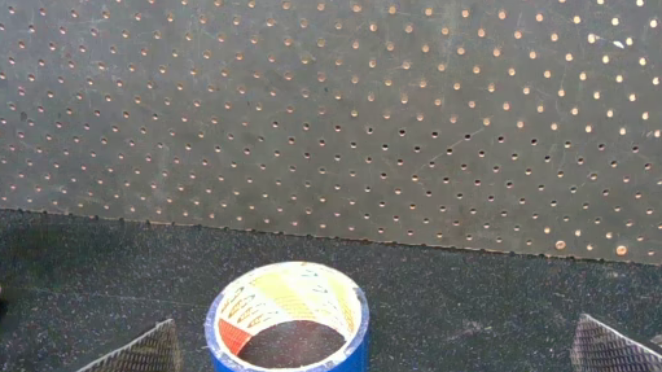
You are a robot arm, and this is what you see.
Which word, right or left, makes 'the tape roll is not to the ___ of the gripper' true from the camera's view? Format: JSON
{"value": "right"}
If you cut the photo in half but wanted to keep the part of the perforated board @ x=504, y=104, which half would you throw away, left or right? Format: JSON
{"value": "left"}
